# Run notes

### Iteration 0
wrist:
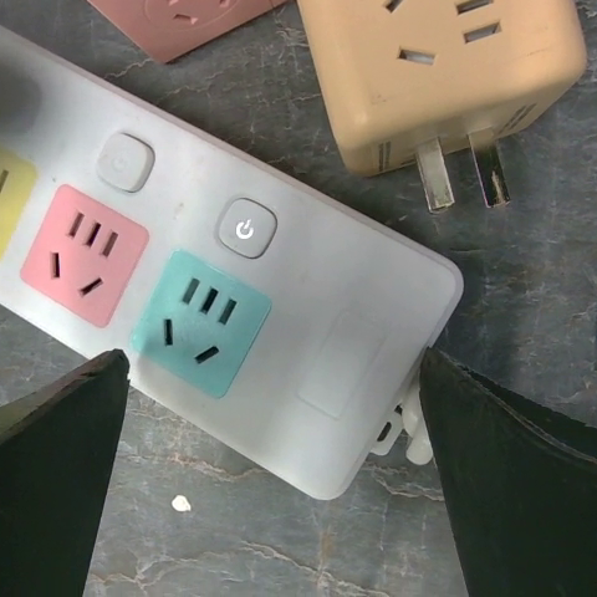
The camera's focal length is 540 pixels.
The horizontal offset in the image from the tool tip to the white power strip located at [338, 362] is 1.8 centimetres right.

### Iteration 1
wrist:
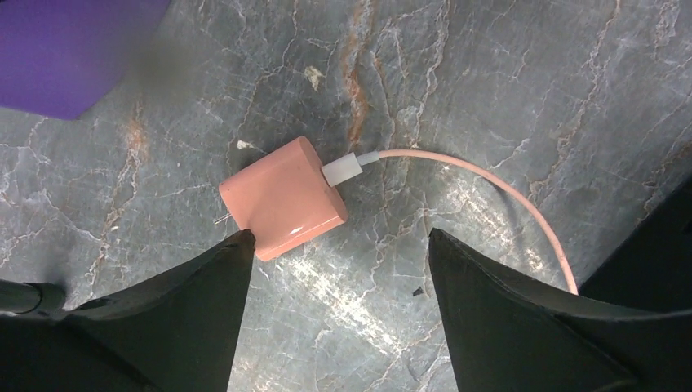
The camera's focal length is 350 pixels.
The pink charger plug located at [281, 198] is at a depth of 15.3 centimetres.
